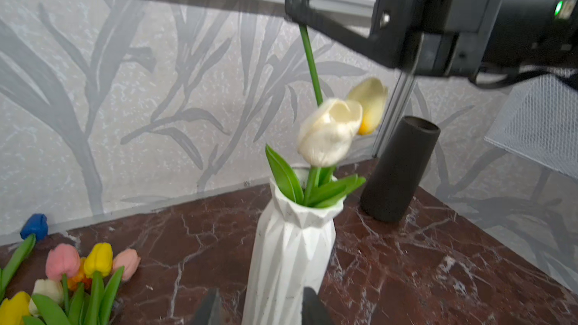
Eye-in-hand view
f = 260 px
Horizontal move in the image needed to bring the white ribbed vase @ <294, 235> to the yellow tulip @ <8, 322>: left.
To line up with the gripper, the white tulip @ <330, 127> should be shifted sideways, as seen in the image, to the left.
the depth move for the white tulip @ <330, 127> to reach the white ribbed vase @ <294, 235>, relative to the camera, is farther
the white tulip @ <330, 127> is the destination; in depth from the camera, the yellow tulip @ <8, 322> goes closer
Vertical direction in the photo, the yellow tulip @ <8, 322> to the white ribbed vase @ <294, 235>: up.
